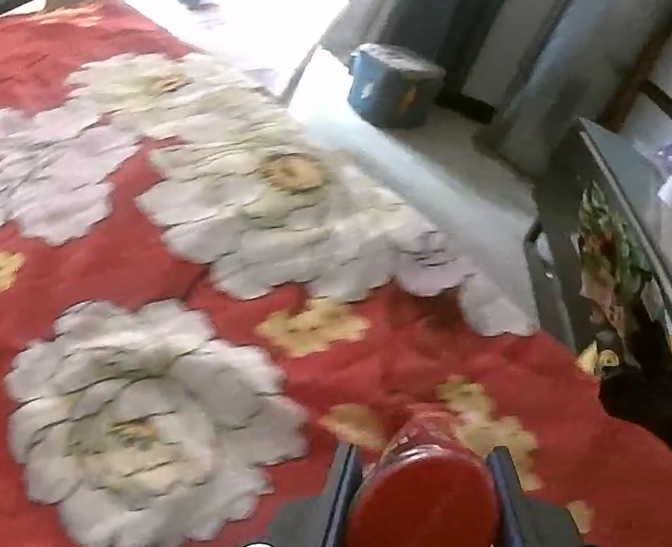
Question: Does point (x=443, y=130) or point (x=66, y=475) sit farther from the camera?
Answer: point (x=443, y=130)

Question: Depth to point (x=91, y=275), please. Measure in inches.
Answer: 8.3

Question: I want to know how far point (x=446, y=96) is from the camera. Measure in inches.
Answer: 81.5

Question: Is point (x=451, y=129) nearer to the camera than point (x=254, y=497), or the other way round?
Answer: point (x=254, y=497)

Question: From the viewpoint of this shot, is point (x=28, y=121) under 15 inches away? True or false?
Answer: True

